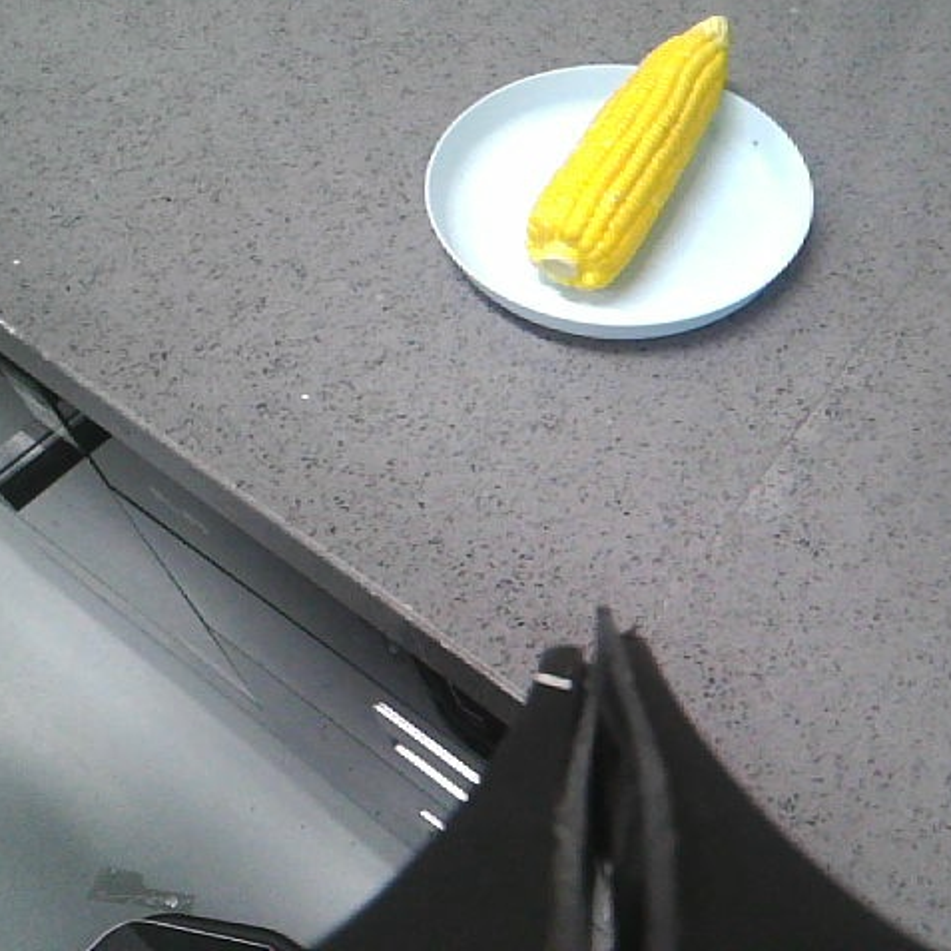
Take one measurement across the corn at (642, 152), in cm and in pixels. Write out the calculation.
True size ≈ 4.8 cm
Endpoints: (594, 119), (681, 180)
Size in the image = √((681 − 594)² + (180 − 119)²) = 106 px
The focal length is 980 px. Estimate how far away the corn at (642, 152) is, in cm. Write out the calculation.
Depth = focal length × true size ÷ size in the image = 980 × 4.8 ÷ 106 = 44.4 cm
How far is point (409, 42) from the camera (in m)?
0.56
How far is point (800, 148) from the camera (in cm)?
52.0
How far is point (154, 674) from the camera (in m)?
1.14
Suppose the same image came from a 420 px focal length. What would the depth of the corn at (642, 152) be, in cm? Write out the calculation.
Depth = focal length × true size ÷ size in the image = 420 × 4.8 ÷ 106 = 19.0 cm
